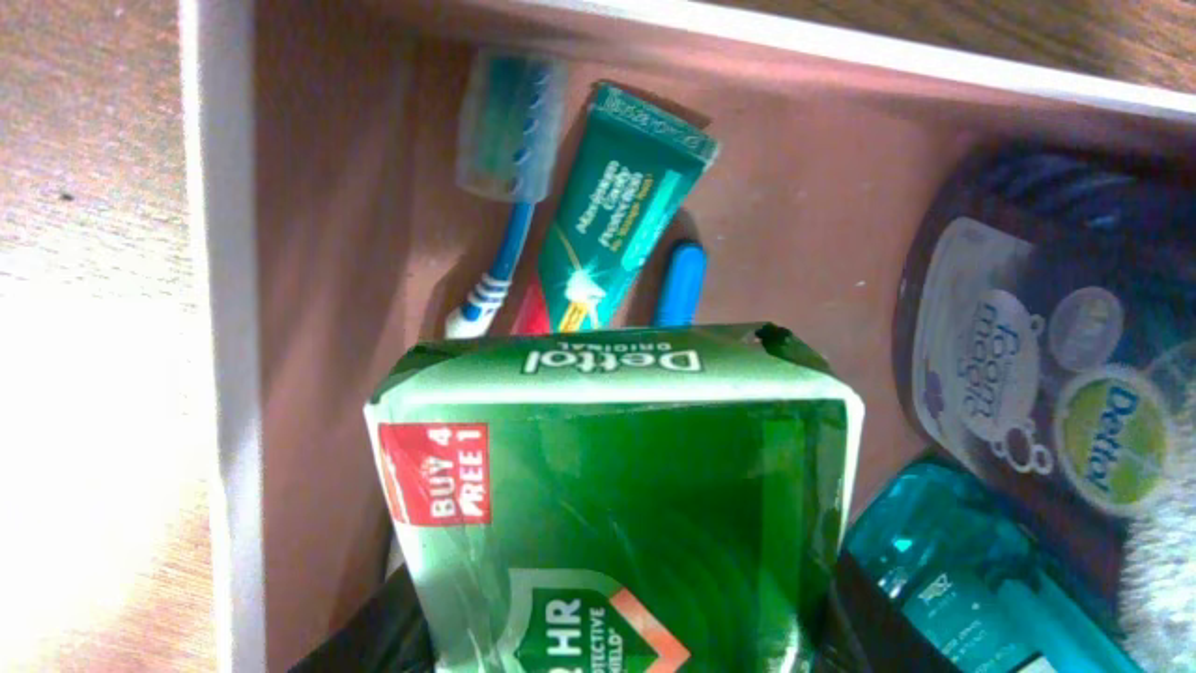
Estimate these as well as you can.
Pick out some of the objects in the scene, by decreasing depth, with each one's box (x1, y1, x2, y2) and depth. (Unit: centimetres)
1. teal plastic bottle: [847, 458, 1140, 673], 16.9 cm
2. green toothpaste tube: [516, 84, 718, 333], 15.5 cm
3. toothbrush: [445, 50, 566, 338], 14.4 cm
4. white box: [181, 0, 1196, 671], 12.3 cm

